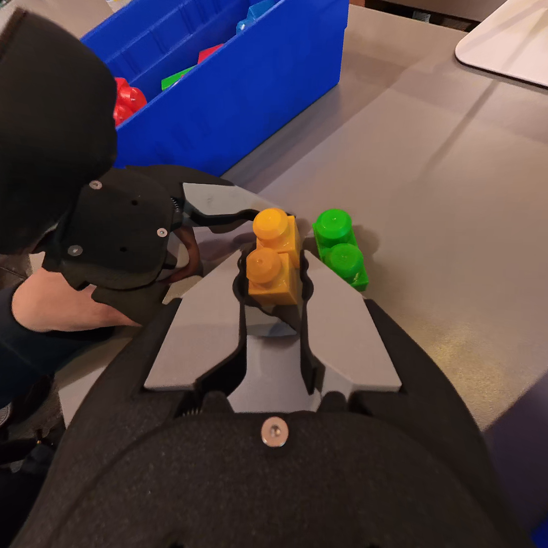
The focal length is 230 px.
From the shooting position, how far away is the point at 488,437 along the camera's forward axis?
0.455 ft

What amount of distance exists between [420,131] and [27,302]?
1.172 ft

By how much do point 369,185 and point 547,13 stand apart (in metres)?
0.265

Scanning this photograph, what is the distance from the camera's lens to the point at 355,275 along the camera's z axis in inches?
6.36

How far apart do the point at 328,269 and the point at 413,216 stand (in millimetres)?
137

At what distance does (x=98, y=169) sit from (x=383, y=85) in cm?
32.1

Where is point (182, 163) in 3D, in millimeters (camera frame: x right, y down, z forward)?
(-92, -110, 231)

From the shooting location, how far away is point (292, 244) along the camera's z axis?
6.53 inches

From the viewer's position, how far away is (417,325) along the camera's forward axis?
16.9 cm

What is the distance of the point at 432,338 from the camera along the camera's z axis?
0.538ft

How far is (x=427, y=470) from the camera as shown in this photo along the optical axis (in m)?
0.044

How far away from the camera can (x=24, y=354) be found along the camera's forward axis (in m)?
0.173

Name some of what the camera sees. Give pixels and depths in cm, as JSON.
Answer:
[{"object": "green two-stud block", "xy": [341, 247], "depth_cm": 16.4}, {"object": "grey tabletop", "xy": [430, 183], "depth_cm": 20.7}, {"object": "blue bin", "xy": [237, 98], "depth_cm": 21.6}, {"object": "white tray", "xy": [510, 53], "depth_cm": 23.1}]

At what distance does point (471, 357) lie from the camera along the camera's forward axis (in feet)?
0.507

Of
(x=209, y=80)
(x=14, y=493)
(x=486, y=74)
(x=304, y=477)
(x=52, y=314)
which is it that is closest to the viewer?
(x=304, y=477)

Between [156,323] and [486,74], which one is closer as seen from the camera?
[156,323]

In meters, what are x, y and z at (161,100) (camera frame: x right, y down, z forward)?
(-0.088, -0.135, 0.179)
